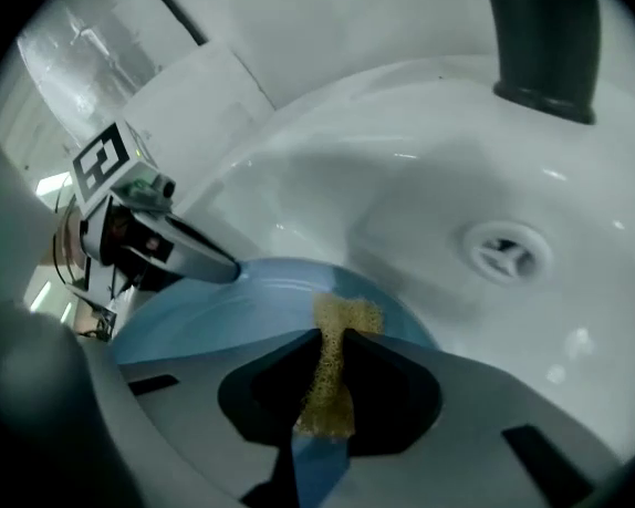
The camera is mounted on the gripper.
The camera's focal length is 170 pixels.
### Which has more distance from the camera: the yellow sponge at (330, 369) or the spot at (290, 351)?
The yellow sponge at (330, 369)

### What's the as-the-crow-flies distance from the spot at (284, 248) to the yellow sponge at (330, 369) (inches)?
5.6 in

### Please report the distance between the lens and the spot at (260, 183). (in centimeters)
19.8 cm

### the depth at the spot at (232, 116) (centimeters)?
24.5 cm

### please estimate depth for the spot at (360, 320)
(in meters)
0.114 m

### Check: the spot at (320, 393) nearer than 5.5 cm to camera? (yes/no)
No

